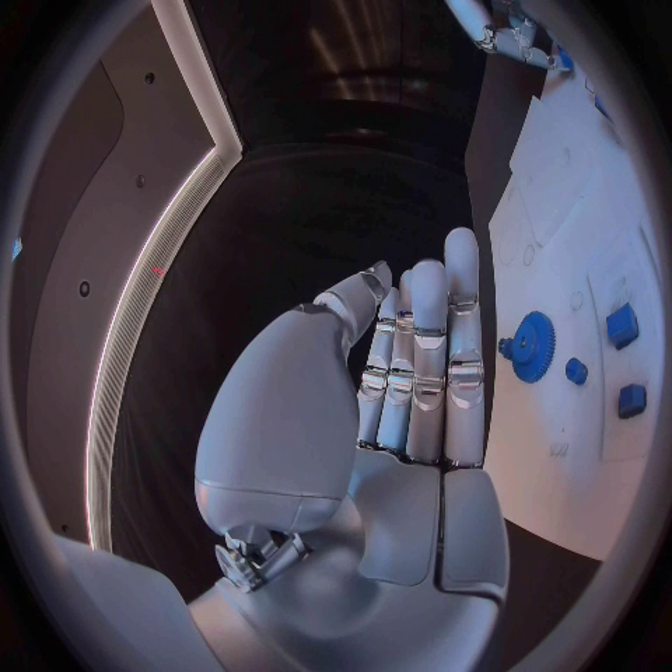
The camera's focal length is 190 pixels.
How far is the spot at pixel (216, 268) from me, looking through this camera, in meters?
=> Its depth is about 0.874 m.
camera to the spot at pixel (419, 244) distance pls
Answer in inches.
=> 26.1 in from the camera.
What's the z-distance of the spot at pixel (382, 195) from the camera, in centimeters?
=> Roughly 76.8 cm.
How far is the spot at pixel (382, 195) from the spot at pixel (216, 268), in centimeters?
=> My estimate is 89.8 cm.
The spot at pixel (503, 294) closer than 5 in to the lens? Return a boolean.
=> False
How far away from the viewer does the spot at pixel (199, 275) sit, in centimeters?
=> 89.6 cm from the camera.
